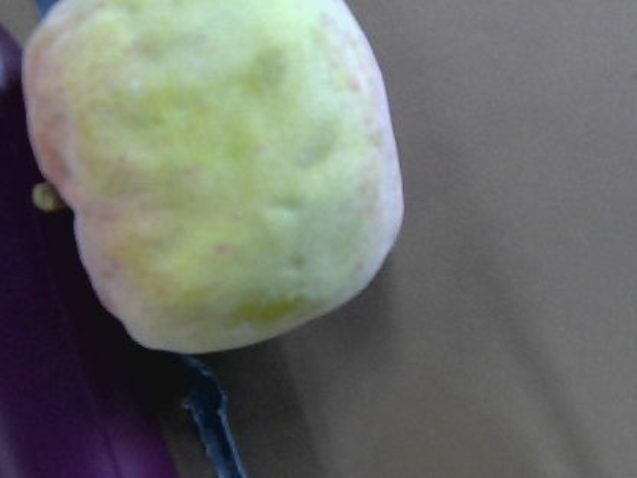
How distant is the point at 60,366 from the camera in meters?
0.151

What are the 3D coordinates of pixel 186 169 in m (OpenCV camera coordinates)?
(-0.021, -0.011, 0.118)

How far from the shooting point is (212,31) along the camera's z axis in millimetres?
119

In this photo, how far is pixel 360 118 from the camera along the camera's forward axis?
4.94 inches

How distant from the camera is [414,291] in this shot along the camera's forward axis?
0.182m

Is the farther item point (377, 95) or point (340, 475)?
point (340, 475)

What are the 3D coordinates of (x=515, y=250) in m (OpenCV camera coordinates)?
(0.051, 0.003, 0.179)

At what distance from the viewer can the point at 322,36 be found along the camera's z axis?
4.87 inches

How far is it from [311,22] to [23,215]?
7.1 centimetres

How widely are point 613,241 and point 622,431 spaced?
49mm

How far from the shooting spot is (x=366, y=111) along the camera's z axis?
12.7 cm

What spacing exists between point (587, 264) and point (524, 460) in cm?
5.3

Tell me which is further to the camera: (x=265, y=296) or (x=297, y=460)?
(x=297, y=460)

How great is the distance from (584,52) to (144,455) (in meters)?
0.145

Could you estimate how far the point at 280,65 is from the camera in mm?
119

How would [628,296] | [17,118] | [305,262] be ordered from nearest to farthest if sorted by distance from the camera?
[305,262] → [17,118] → [628,296]

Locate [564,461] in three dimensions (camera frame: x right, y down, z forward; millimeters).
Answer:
(64, 58, 177)

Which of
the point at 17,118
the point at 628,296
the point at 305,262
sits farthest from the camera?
the point at 628,296

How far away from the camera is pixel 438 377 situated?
0.181 metres

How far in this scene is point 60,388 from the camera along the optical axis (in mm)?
151

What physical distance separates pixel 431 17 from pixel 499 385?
3.81 inches

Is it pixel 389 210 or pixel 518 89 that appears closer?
pixel 389 210
